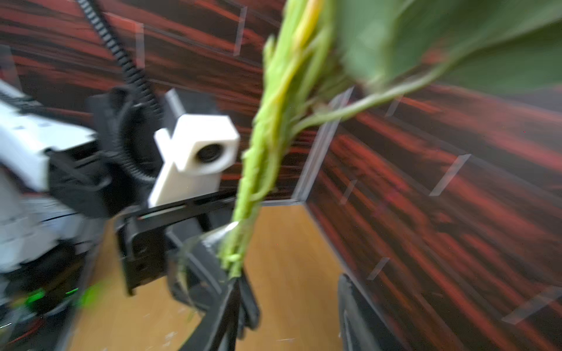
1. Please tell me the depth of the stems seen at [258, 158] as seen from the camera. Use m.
Approximately 0.081 m.
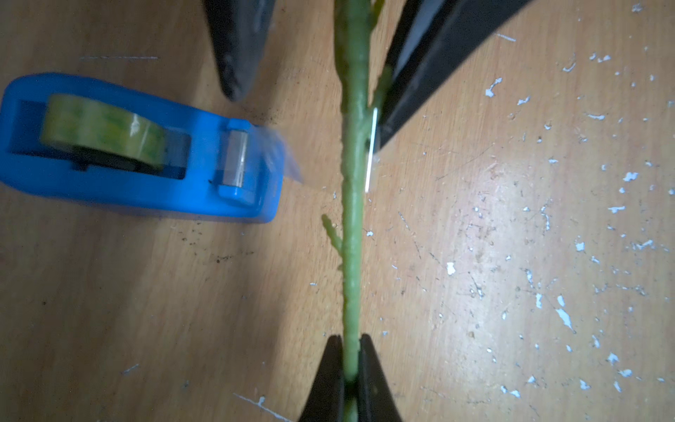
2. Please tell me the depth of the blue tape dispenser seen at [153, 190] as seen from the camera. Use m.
Approximately 0.113 m.
